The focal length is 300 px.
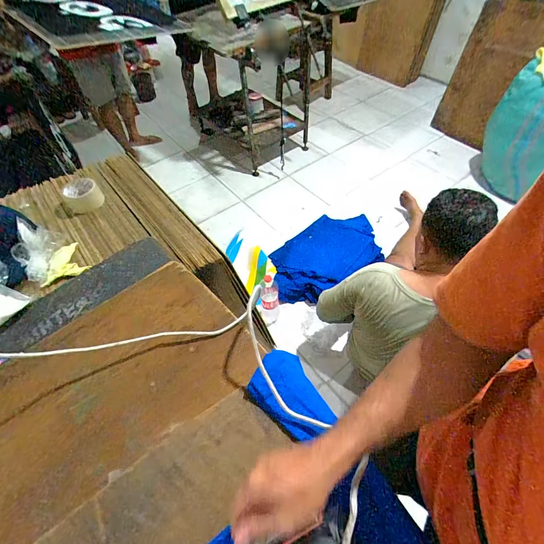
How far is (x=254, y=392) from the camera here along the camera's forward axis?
0.52 meters

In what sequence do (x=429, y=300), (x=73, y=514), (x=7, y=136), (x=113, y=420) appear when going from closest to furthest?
(x=73, y=514), (x=113, y=420), (x=429, y=300), (x=7, y=136)

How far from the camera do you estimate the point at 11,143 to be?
1.55 metres

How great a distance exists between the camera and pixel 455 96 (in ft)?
7.10

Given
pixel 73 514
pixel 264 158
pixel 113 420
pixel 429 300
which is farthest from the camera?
pixel 264 158

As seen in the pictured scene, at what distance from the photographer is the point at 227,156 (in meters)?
2.28

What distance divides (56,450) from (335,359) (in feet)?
3.50

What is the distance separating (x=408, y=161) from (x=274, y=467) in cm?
233.8

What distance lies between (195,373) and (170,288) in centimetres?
18.6

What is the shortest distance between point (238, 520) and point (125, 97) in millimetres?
2384

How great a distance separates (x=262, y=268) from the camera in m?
1.67

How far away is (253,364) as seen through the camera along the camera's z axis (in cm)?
54.4

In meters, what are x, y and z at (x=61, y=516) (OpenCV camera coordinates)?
(-0.303, 0.352, 0.439)

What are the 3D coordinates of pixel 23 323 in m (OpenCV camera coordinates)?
(-0.496, 0.103, 0.608)

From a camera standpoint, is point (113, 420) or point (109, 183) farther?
point (109, 183)

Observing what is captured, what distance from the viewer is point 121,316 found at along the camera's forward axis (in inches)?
23.86

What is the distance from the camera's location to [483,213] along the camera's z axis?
0.77 metres

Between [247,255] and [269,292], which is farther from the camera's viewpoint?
[247,255]

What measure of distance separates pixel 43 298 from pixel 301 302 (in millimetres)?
1085

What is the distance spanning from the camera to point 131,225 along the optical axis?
2.604 feet

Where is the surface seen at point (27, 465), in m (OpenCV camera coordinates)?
(-0.393, 0.310, 0.489)

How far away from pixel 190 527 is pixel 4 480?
0.31 metres

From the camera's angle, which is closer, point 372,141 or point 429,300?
point 429,300
